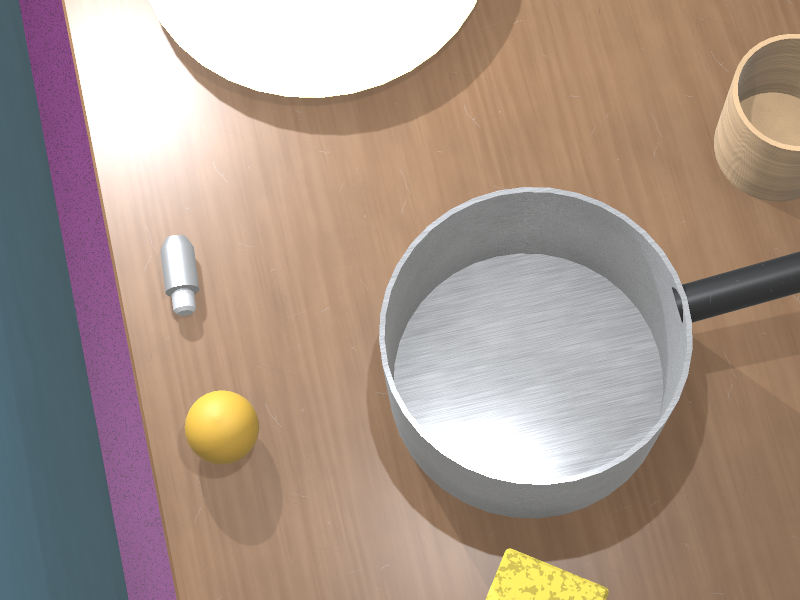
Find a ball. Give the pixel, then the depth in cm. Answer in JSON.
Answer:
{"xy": [221, 427], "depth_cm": 102.5}

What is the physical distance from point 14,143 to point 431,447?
100.1 centimetres

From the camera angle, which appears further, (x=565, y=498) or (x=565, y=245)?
(x=565, y=245)

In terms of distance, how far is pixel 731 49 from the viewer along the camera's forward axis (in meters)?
1.141

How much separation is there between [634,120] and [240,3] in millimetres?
261

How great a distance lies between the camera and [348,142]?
44.35 inches

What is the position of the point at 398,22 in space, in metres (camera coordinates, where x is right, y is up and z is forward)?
(-0.001, 0.175, 1.144)

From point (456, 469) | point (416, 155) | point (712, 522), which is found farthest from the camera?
point (416, 155)

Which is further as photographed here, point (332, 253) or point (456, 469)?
point (332, 253)

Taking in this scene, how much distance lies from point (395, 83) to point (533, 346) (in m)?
0.194

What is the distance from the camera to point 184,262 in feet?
3.550

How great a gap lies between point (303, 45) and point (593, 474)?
354mm

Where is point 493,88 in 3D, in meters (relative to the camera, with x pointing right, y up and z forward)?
(0.059, 0.133, 1.136)

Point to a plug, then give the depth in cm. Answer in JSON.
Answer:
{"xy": [180, 273], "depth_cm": 107.9}

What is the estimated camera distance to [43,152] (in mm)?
2075

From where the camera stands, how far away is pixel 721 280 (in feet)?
3.242

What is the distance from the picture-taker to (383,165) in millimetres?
1121

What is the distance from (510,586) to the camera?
100.6 centimetres

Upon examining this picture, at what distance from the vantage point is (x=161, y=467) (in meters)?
1.061
